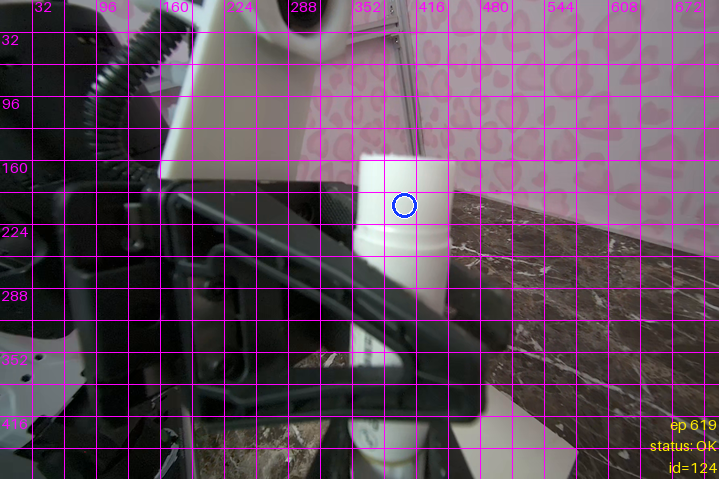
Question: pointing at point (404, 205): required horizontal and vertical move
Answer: Right: 0.005 metres; up: 0.067 metres

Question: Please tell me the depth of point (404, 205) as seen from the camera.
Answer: 0.057 metres

